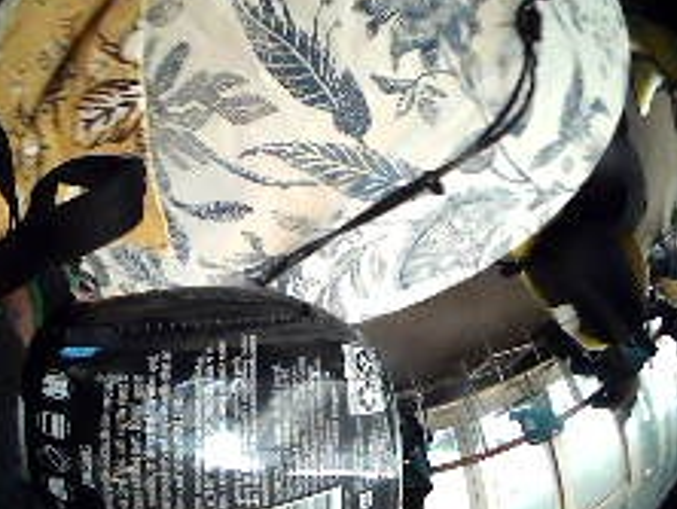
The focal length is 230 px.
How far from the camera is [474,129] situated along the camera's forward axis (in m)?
0.12

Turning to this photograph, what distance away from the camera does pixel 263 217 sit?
149 millimetres

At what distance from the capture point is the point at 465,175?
0.462 ft

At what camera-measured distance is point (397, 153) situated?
13.1 centimetres

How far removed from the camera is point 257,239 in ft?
0.52

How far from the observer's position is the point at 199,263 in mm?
166

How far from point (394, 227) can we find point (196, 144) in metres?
0.14

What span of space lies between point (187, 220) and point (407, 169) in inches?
5.97

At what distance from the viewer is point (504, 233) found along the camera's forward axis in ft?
0.58

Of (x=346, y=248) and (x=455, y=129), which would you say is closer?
(x=455, y=129)

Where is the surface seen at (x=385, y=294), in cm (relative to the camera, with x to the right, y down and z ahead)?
(4.5, 3.7, 21.3)

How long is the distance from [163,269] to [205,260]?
0.05 m

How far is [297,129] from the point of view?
117 mm

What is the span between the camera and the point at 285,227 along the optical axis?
155 mm

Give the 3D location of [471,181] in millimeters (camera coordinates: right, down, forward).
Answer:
(92, -51, 144)

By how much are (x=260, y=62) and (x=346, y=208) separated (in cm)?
10.1

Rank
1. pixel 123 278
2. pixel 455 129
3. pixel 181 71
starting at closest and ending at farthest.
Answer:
pixel 181 71 → pixel 455 129 → pixel 123 278

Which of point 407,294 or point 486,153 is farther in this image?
point 407,294

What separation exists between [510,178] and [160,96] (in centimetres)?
23.2

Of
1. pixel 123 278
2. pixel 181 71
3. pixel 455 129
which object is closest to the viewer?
pixel 181 71

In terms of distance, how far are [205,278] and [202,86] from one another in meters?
0.15

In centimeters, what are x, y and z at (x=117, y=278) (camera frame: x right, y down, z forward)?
(-21.7, 2.3, 16.5)

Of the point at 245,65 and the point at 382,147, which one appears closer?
the point at 245,65
